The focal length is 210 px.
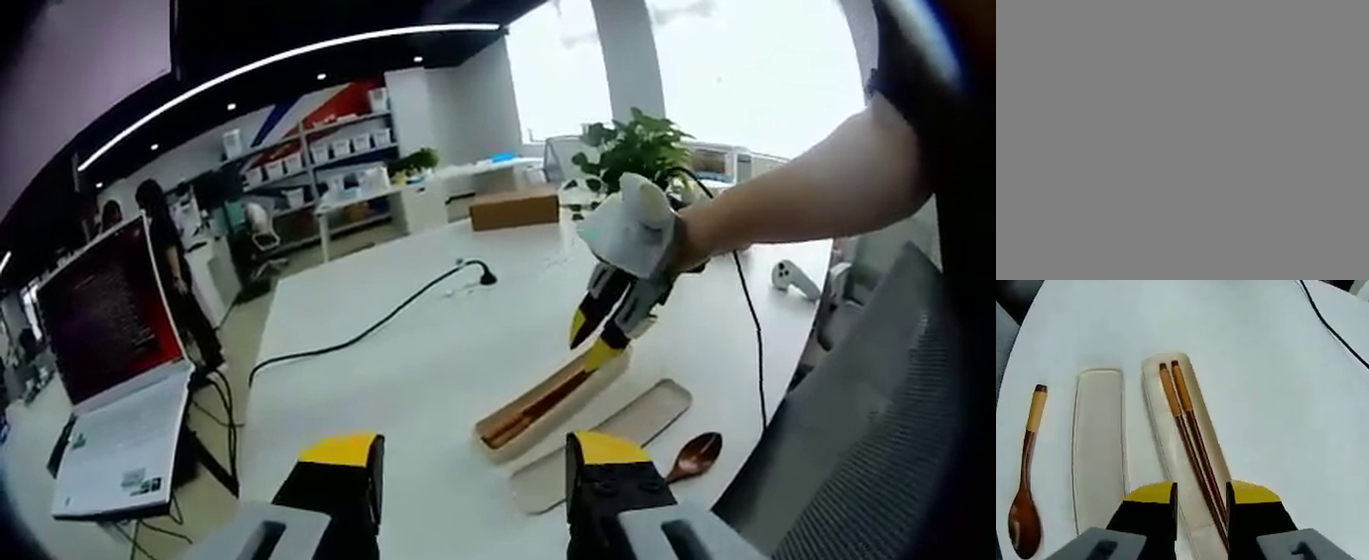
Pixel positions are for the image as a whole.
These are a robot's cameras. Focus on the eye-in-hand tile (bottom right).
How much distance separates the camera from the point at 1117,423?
20.4 centimetres

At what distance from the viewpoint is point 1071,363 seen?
21.9 cm

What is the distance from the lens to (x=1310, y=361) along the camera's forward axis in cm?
28.4

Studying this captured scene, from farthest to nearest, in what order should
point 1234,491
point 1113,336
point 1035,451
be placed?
point 1113,336 → point 1035,451 → point 1234,491

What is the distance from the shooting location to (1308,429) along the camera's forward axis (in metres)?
0.24

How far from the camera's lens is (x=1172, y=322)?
0.27m

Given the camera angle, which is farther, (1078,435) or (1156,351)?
(1156,351)

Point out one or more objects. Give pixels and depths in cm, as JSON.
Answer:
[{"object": "spoon", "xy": [1026, 475], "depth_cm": 16.1}, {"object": "chopsticks", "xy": [1191, 440], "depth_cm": 20.2}, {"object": "tabletop", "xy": [1286, 376], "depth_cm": 26.2}, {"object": "cutlery case", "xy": [1185, 475], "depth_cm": 19.3}]

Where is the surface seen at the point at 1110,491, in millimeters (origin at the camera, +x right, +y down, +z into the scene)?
(-66, 68, 179)

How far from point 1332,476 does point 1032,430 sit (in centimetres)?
35.6

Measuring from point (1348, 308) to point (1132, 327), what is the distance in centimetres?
63.1

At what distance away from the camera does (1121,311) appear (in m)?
0.26

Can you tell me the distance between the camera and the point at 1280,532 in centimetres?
6.7

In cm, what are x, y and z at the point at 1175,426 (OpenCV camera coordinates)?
(-0.6, 0.6, 20.8)

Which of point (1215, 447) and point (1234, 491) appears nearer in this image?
point (1234, 491)

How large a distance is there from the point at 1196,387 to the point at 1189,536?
0.15 metres

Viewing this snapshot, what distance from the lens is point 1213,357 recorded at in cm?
25.2

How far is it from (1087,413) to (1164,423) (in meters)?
0.08
